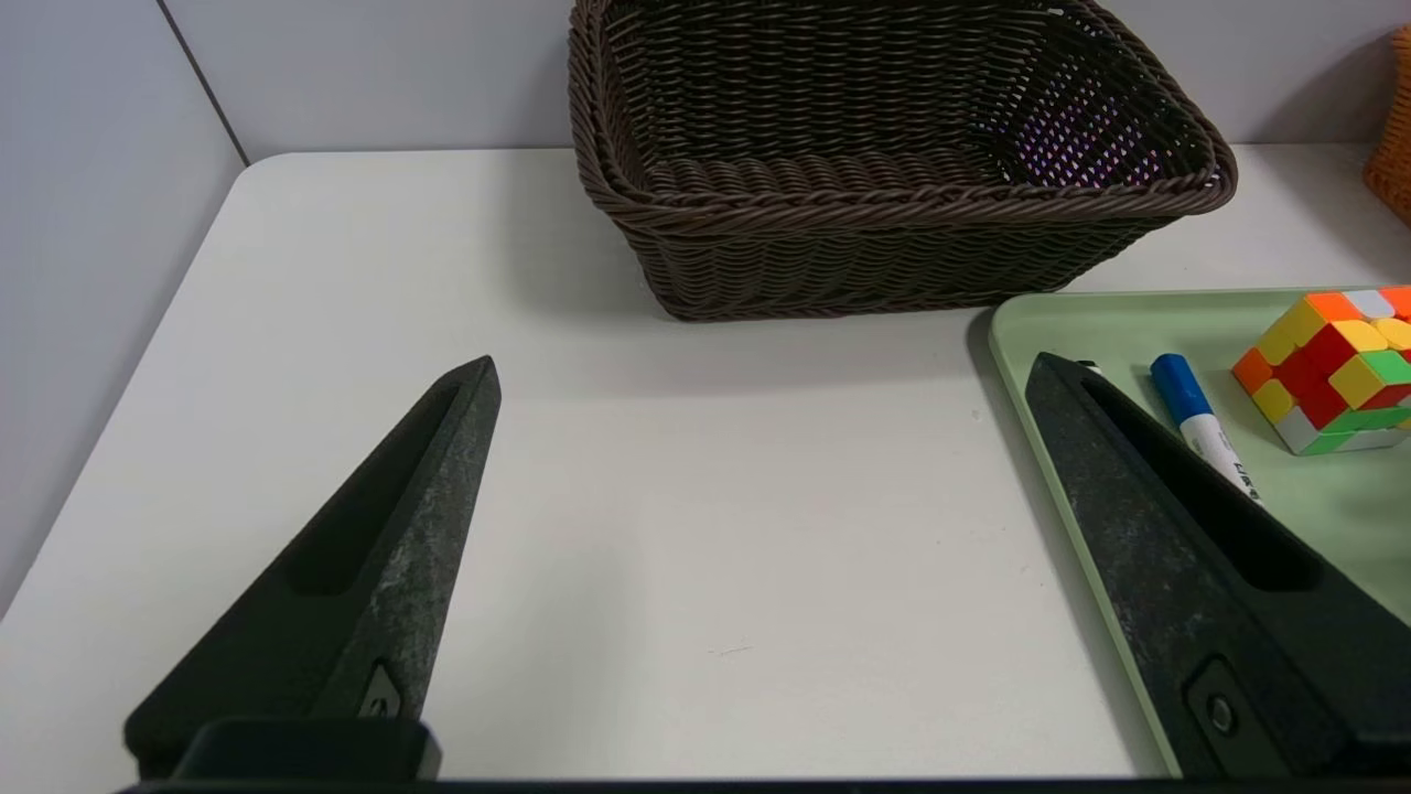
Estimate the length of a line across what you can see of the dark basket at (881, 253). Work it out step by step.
Physical span ≈ 29.2 cm
Edges: (577, 161), (1235, 161)
Apparent span = 1235 - 577 = 658 px
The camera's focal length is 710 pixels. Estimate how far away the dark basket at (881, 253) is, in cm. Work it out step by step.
Distance from the camera = focal length · physical span / apparent span = 710 · 29.2 / 658 = 31.5 cm
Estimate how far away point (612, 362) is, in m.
0.360
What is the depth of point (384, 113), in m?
0.442
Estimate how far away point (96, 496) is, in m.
0.304
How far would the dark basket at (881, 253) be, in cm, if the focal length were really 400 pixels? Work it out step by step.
Distance from the camera = focal length · physical span / apparent span = 400 · 29.2 / 658 = 17.8 cm
